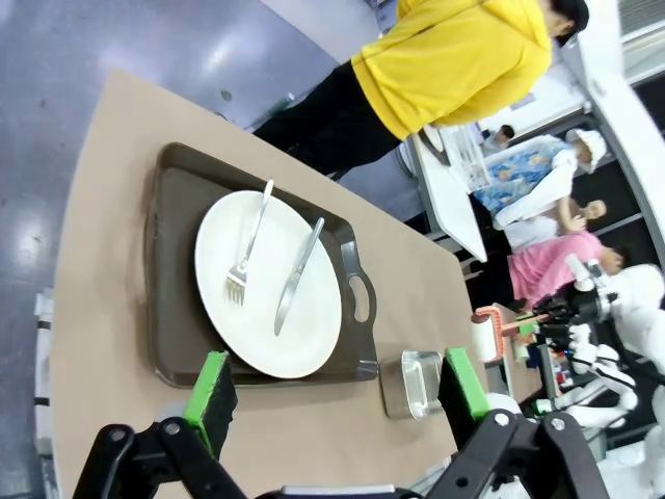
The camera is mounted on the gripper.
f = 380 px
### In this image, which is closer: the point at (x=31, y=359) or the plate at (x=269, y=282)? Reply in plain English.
The plate at (x=269, y=282) is closer to the camera.

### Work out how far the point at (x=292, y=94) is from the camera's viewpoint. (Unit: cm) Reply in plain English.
247.9 centimeters.

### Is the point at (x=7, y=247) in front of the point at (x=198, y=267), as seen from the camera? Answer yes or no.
No

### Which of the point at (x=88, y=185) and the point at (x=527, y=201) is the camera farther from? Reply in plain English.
Looks like the point at (x=527, y=201).

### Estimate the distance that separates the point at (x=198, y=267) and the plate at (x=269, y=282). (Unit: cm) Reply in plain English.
Just about 11.7 centimeters.

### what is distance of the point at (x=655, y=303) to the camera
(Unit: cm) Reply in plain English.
About 55.1 centimeters from the camera.

